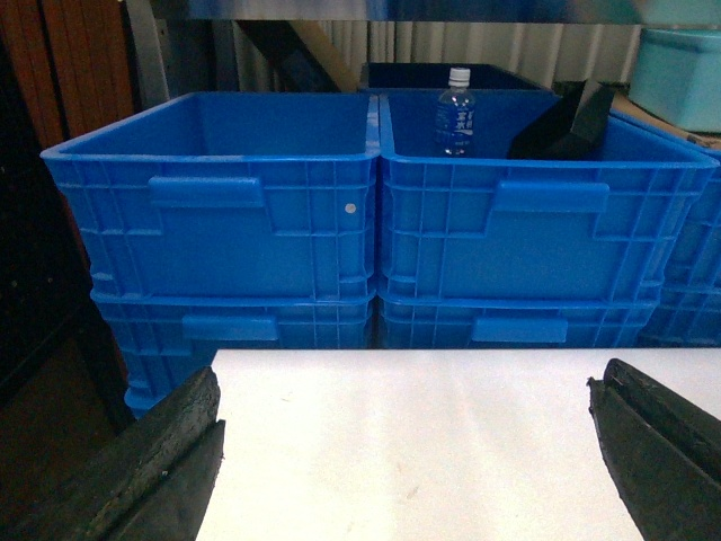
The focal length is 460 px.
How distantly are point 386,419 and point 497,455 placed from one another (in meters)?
0.101

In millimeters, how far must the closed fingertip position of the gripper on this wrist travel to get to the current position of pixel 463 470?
311

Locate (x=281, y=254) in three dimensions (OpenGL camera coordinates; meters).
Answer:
(-0.090, 0.025, -0.458)

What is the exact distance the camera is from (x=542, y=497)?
13.82 inches

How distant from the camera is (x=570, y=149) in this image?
0.615 metres

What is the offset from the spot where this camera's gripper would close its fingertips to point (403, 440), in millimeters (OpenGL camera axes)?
(21, -119, -299)

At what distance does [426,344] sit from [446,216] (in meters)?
0.160

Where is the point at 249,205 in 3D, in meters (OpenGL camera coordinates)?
(-0.110, 0.067, -0.417)

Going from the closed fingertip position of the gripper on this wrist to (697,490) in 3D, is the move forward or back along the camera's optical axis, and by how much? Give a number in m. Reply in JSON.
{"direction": "back", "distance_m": 0.029}

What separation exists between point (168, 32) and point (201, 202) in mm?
458

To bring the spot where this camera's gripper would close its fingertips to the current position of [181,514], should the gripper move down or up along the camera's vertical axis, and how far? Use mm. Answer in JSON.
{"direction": "down", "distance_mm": 23}

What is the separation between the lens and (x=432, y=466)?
37.6 centimetres

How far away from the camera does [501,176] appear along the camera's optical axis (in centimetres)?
41.5

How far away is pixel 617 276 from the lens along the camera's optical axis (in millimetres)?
474

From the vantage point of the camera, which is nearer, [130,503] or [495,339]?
[130,503]

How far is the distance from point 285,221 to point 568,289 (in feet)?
0.997

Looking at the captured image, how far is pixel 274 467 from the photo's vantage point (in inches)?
14.77

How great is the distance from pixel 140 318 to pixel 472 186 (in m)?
0.376

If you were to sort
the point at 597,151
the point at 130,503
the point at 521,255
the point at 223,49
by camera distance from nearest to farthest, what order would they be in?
1. the point at 130,503
2. the point at 521,255
3. the point at 597,151
4. the point at 223,49

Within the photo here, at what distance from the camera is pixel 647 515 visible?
8.5 centimetres

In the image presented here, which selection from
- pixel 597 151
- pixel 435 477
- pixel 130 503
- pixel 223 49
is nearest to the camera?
pixel 130 503

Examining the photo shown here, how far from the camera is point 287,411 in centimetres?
42.8

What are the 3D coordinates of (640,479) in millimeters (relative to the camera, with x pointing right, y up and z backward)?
(51, -38, -85)

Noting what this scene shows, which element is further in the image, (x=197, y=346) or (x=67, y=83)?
(x=67, y=83)

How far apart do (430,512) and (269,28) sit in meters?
1.168

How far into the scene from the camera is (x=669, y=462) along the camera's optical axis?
0.250 ft

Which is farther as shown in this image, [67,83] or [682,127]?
[67,83]
